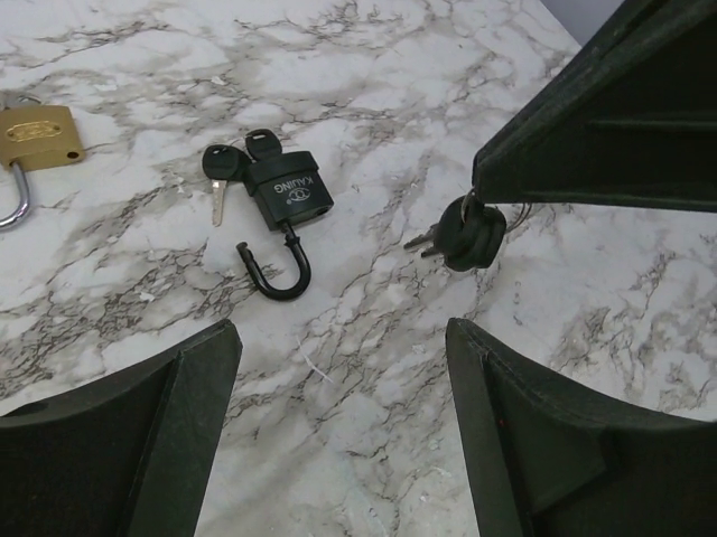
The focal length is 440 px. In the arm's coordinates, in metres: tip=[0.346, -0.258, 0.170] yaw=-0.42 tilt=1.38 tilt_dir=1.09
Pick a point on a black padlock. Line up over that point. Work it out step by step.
Black padlock: pixel (287, 189)
Going straight down, the gripper lands at: (276, 414)
Gap right in the picture ≈ -0.010 m, after correcting for the viewing angle (in raw pixels, the point is right of the landing spot)
Gap up in the picture ≈ 0.151 m
Picture right, in the arm's axes = (cos(yaw), sin(yaw)) = (cos(-0.42), sin(-0.42)) = (0.913, -0.408)
Picture up, in the arm's axes = (-sin(yaw), cos(yaw)) = (0.408, 0.913)
Move = gap right × picture right + gap up × picture up = -0.010 × (0.913, -0.408) + 0.151 × (0.408, 0.913) = (0.052, 0.142) m
Target = tip + move = (0.346, -0.258) + (0.052, 0.142) = (0.398, -0.116) m
Distance to move = √(0.052² + 0.142²) = 0.151 m
Lined up already (within 0.02 m)? 0.151 ≥ 0.02, so no
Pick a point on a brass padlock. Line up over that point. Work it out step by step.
Brass padlock: pixel (38, 134)
Going straight down, the gripper lands at: (276, 414)
Gap right in the picture ≈ -0.175 m
Gap up in the picture ≈ 0.165 m
Picture right, in the arm's axes = (cos(yaw), sin(yaw)) = (cos(-0.42), sin(-0.42)) = (0.913, -0.408)
Picture up, in the arm's axes = (-sin(yaw), cos(yaw)) = (0.408, 0.913)
Move = gap right × picture right + gap up × picture up = -0.175 × (0.913, -0.408) + 0.165 × (0.408, 0.913) = (-0.092, 0.222) m
Target = tip + move = (0.346, -0.258) + (-0.092, 0.222) = (0.254, -0.036) m
Distance to move = √((-0.092)² + 0.222²) = 0.240 m
Lined up already (within 0.02 m)? 0.240 ≥ 0.02, so no
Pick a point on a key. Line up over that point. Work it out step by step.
Key: pixel (225, 162)
Going straight down, the gripper lands at: (276, 414)
Gap right in the picture ≈ -0.056 m
Gap up in the picture ≈ 0.174 m
Picture right, in the arm's axes = (cos(yaw), sin(yaw)) = (cos(-0.42), sin(-0.42)) = (0.913, -0.408)
Picture up, in the arm's axes = (-sin(yaw), cos(yaw)) = (0.408, 0.913)
Move = gap right × picture right + gap up × picture up = -0.056 × (0.913, -0.408) + 0.174 × (0.408, 0.913) = (0.020, 0.182) m
Target = tip + move = (0.346, -0.258) + (0.020, 0.182) = (0.366, -0.076) m
Distance to move = √(0.020² + 0.182²) = 0.183 m
Lined up already (within 0.02 m)? 0.183 ≥ 0.02, so no
